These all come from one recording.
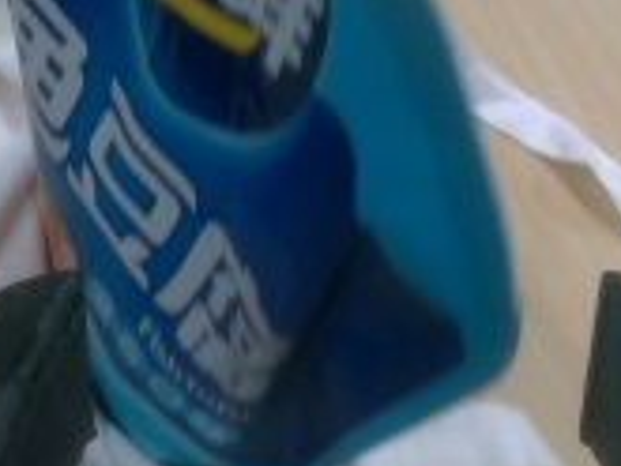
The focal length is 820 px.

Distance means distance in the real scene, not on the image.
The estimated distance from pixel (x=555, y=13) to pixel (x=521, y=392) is 22.2 cm.
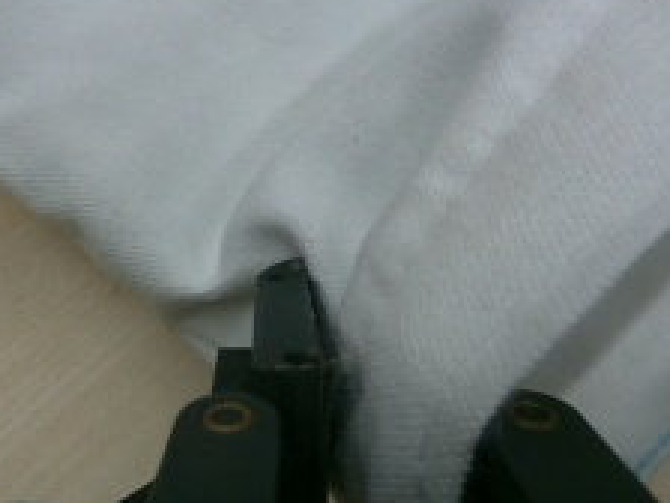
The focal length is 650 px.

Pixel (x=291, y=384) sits 7.8 cm from the camera.
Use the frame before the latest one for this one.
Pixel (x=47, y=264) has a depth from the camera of 27.3 cm.
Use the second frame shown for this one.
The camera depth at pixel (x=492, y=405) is 7.4 cm.
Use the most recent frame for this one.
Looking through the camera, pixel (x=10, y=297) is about 15.4 cm away.
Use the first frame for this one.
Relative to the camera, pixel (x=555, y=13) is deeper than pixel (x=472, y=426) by 19.9 cm.
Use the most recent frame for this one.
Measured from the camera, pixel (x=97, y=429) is 14.7 cm away.
